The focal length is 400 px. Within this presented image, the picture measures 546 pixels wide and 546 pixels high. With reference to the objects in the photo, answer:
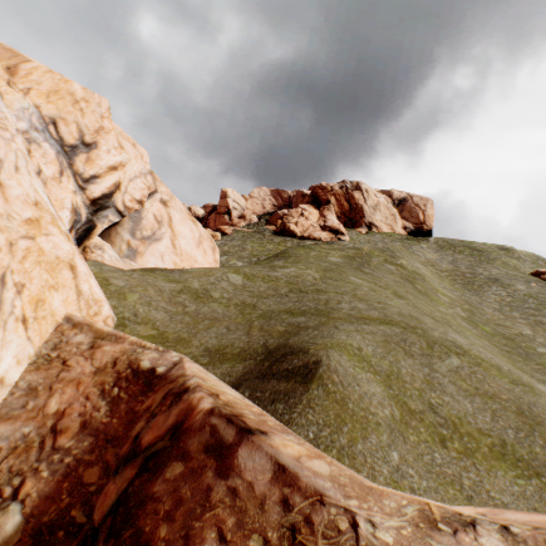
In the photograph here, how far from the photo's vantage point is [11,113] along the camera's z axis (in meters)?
12.7

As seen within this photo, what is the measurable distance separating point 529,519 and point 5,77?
60.8ft

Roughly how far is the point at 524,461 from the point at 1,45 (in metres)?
19.9

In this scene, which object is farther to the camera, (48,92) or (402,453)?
(48,92)

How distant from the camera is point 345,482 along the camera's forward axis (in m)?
4.67

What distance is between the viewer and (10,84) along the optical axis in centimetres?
1407

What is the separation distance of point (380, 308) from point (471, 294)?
85.8 feet

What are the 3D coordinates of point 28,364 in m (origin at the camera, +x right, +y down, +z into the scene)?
(-4.61, 1.67, 8.15)

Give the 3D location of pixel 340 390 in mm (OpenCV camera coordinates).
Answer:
(1314, 2191, 7855)

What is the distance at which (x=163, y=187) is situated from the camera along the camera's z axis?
77.4 ft

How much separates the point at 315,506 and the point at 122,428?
3704 millimetres

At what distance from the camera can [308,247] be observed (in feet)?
106

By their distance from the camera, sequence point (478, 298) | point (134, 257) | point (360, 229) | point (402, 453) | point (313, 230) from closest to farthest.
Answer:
point (402, 453) < point (134, 257) < point (478, 298) < point (313, 230) < point (360, 229)

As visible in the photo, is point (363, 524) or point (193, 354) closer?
point (363, 524)

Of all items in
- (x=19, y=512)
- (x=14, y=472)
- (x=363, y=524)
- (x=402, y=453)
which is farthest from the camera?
(x=402, y=453)

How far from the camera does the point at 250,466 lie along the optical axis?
181 inches

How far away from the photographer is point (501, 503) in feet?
21.1

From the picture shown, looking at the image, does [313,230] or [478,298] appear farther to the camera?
[313,230]

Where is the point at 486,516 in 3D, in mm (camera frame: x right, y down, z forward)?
(2793, 3127, 5445)

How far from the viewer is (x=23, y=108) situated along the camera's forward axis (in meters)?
13.2

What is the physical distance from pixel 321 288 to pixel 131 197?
951cm

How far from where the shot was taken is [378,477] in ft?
20.5

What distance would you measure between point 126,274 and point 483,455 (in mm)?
13267
